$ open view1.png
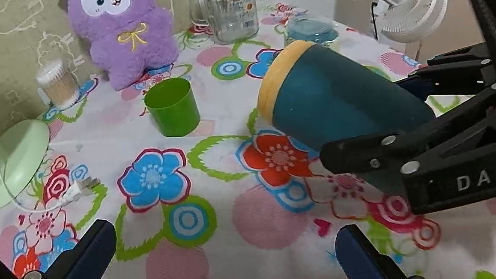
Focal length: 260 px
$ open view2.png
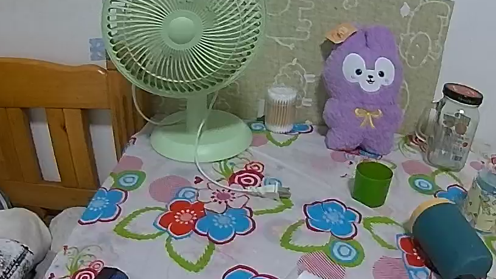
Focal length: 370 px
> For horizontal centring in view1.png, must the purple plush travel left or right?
Right.
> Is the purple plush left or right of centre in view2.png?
Right.
